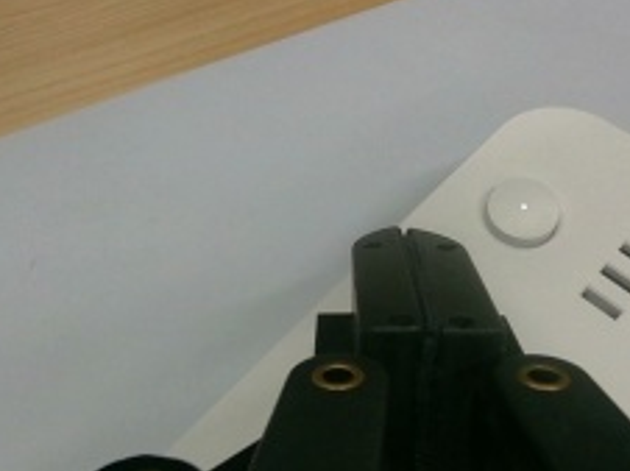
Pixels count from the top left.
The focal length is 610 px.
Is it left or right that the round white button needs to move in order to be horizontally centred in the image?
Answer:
Left.
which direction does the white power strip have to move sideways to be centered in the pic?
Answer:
Left.
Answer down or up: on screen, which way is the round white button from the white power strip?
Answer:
Up.
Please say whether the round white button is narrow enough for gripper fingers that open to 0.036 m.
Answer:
Yes.
